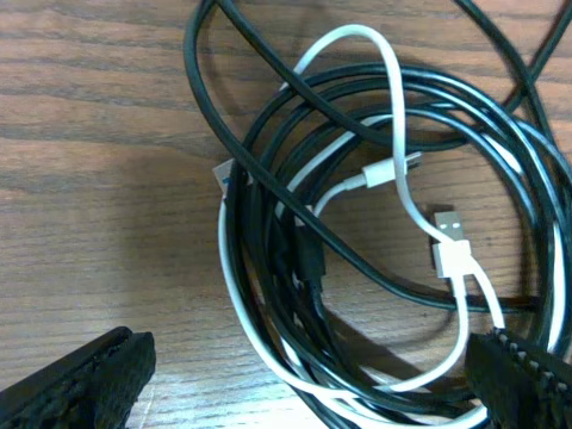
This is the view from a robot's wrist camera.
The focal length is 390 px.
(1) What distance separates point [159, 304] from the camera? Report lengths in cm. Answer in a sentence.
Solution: It's about 14.7 centimetres away.
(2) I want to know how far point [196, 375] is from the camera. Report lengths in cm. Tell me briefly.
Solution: 14.6 centimetres, roughly.
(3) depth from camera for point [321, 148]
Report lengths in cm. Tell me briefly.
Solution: Around 15.5 centimetres.
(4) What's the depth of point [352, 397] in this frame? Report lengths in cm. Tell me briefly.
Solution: 13.0 centimetres or so.
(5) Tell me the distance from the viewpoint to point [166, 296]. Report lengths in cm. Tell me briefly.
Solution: 14.7 centimetres from the camera.
